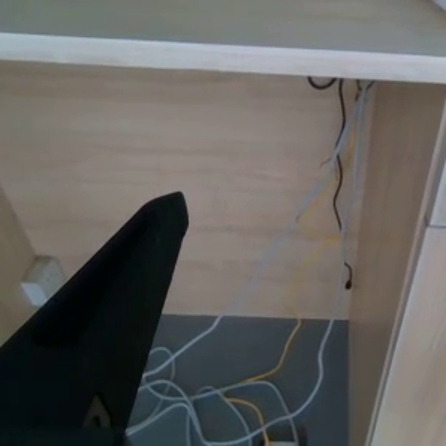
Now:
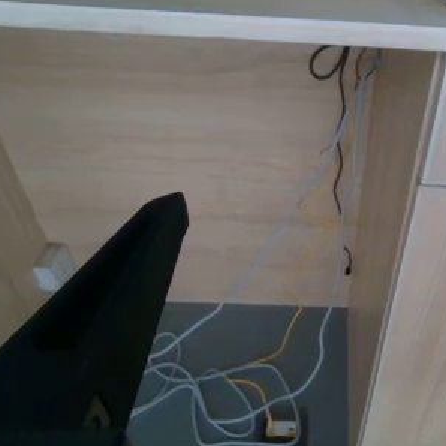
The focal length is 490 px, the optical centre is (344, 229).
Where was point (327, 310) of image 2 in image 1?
[327, 324]
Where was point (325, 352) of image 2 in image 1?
[325, 368]
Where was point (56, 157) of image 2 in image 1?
[42, 169]
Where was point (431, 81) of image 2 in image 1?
[443, 113]
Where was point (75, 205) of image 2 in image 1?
[63, 218]
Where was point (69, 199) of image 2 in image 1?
[57, 212]
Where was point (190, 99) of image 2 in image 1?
[182, 109]
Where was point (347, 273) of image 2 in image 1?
[348, 286]
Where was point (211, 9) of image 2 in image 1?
[188, 39]
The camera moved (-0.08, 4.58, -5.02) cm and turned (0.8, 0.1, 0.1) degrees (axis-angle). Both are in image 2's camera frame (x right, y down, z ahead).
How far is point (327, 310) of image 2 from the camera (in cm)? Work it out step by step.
In image 1: (327, 324)
Lens distortion: small
Without the rotation = (327, 324) rotated by (-0.8, -0.1, -0.1) degrees = (326, 331)
Shift in y = 331 - 310 = 21 px
Pixels from centre = 331 - 229 = 102 px
Depth = (focal length * move down - pixels from centre * move ahead) / shift = (490 * 4.58 - 102 * (-5.02)) / 21 = (2244.2 - (-512.04)) / 21 = 2756.24 / 21 = 131.2 cm
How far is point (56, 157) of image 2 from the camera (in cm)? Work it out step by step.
In image 1: (42, 169)
Lens distortion: small
Without the rotation = (42, 169) rotated by (-0.8, -0.1, -0.1) degrees = (41, 176)
Shift in y = 176 - 157 = 19 px
Pixels from centre = 176 - 229 = -53 px
Depth = (focal length * move down - pixels from centre * move ahead) / shift = (490 * 4.58 - (-53) * (-5.02)) / 19 = (2244.2 - 266.06) / 19 = 1978.14 / 19 = 104.1 cm
